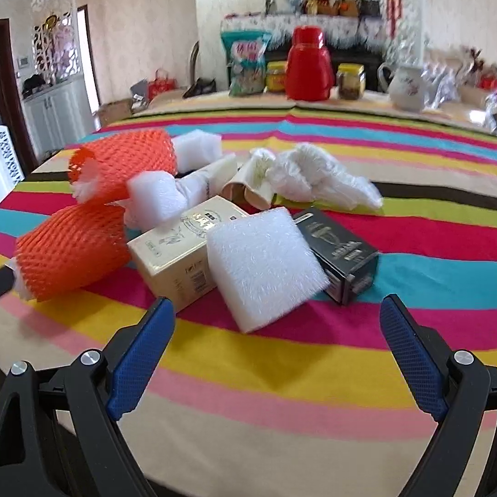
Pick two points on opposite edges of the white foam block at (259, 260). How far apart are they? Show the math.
Real span: about 6.7 cm
Edge pixels: (237, 220), (288, 311)
Span in pixels = sqrt((288 - 237)^2 + (311 - 220)^2) = 104 px
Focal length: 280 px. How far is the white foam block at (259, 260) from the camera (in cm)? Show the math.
Depth = focal length * real span / span in pixels = 280 * 6.7 / 104 = 18.0 cm
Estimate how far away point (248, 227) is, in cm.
18.4
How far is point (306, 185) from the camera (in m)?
0.31
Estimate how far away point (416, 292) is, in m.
0.22
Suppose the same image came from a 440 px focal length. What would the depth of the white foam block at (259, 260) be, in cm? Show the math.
Depth = focal length * real span / span in pixels = 440 * 6.7 / 104 = 28.3 cm
